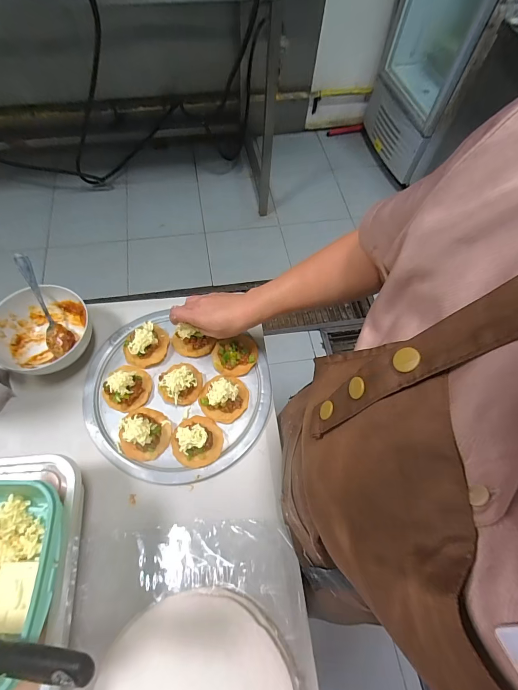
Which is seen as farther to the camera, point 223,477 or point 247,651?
point 223,477

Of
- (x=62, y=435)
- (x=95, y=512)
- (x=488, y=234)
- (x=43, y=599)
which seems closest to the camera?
(x=488, y=234)

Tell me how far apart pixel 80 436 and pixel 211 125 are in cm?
232.7

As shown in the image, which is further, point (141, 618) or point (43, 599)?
point (141, 618)

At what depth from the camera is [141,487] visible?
481 mm

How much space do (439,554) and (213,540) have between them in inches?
14.64

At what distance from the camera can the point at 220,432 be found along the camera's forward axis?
1.689 feet

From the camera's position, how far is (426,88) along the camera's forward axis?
204.5cm

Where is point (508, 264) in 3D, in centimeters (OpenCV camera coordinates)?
(12.3, -3.8, 16.9)

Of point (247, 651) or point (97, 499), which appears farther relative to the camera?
point (97, 499)

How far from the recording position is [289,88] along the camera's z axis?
91.78 inches

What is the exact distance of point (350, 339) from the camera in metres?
1.556

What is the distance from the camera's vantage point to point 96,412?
527mm

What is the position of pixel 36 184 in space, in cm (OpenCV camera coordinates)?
(-145.3, -102.3, 214.0)

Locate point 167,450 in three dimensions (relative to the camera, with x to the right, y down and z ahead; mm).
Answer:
(-148, 171, 502)

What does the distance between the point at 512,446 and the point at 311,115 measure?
2.744 metres

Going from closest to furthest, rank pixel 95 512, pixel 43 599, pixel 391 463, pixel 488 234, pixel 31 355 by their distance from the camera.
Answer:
pixel 488 234
pixel 391 463
pixel 43 599
pixel 95 512
pixel 31 355

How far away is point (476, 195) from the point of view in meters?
0.185

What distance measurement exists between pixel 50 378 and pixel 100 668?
1.426 feet

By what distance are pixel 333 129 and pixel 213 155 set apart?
0.981m

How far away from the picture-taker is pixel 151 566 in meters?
0.427

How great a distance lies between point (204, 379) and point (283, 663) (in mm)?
400

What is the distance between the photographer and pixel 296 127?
8.105 ft
